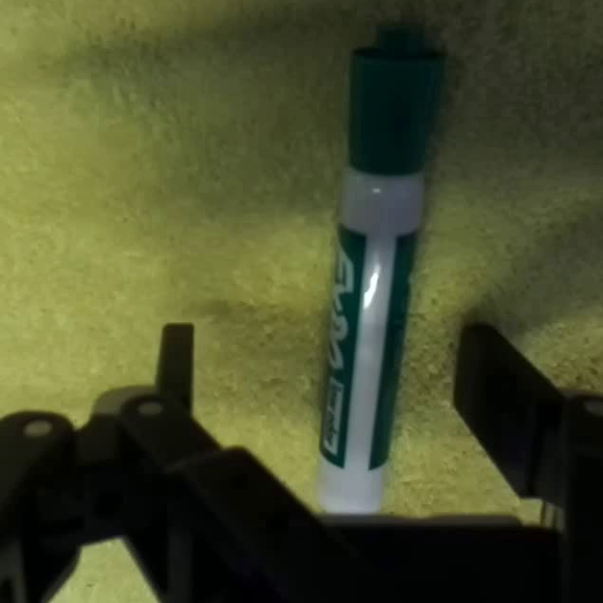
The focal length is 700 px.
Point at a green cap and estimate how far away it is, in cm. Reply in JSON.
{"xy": [393, 67], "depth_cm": 13.0}
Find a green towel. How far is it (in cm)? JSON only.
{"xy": [30, 96], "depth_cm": 16.6}
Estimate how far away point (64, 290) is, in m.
0.191
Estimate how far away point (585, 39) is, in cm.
13.3
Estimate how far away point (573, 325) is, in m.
0.163
